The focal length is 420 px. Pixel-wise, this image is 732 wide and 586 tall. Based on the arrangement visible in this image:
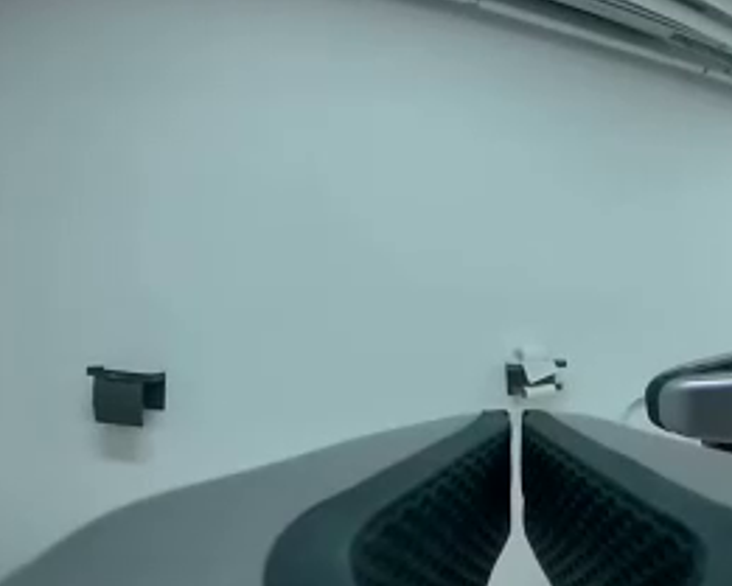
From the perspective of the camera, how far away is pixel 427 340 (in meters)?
1.282

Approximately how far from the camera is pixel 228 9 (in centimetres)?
136.7

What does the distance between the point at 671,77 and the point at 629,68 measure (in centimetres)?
30.6

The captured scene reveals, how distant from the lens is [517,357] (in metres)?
1.231

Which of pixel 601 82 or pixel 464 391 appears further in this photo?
pixel 601 82

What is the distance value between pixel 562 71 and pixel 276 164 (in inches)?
48.59

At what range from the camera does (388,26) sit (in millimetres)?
1424

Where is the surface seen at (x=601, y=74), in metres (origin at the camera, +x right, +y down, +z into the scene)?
(1.024, -0.979, 1.515)

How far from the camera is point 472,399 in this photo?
4.164 ft

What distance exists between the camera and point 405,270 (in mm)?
1304

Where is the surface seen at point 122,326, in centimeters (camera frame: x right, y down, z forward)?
(-68.0, 11.0, 120.5)

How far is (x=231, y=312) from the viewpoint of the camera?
1241 millimetres

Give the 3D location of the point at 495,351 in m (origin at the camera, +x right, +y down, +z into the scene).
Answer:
(0.390, 0.194, 1.294)

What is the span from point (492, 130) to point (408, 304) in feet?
2.327

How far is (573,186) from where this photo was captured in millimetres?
1411

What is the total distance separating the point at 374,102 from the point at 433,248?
549 millimetres

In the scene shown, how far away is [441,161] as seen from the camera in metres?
1.369

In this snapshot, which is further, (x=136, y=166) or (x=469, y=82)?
(x=469, y=82)

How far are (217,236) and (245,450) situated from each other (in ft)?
1.925

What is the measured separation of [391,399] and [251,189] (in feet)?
2.423

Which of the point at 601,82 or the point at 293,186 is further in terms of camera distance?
the point at 601,82
